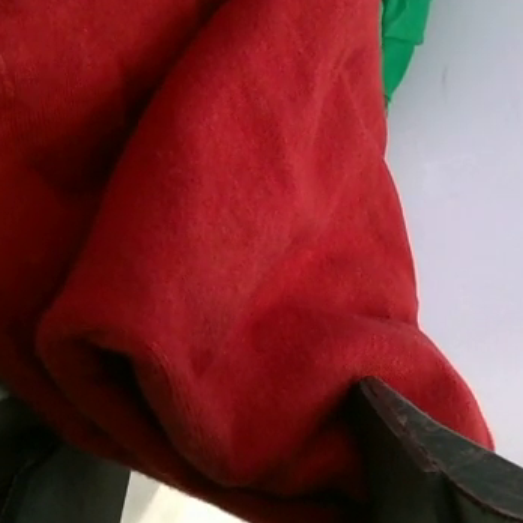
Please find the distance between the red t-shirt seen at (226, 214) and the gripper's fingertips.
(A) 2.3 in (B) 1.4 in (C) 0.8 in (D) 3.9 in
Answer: A
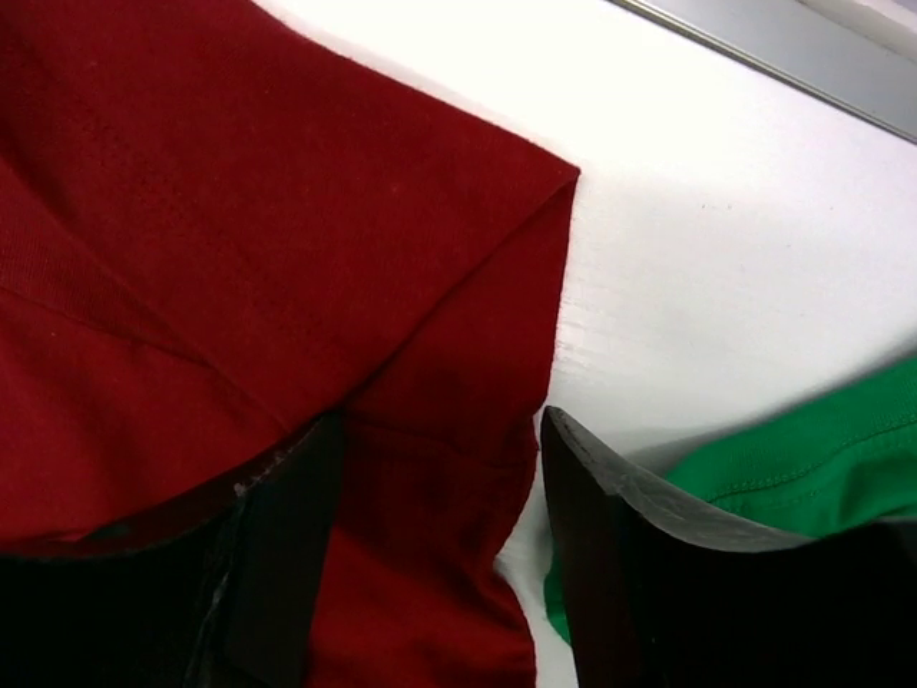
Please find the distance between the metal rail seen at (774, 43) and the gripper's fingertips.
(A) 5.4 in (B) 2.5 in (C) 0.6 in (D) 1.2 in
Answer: A
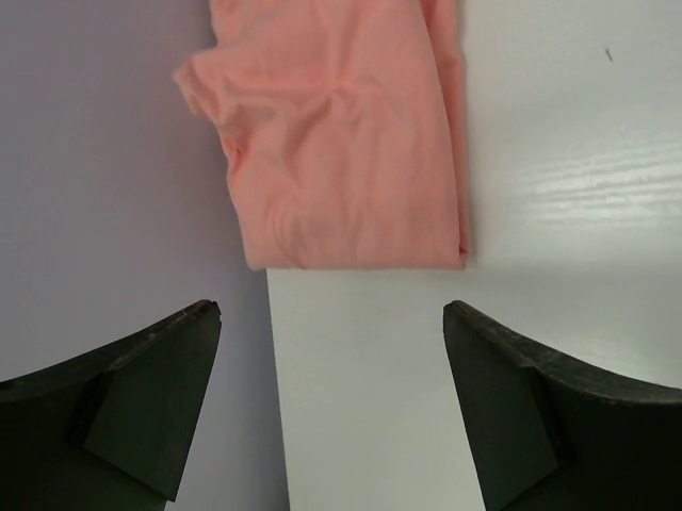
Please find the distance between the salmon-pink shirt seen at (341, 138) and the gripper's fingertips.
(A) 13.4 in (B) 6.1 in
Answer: B
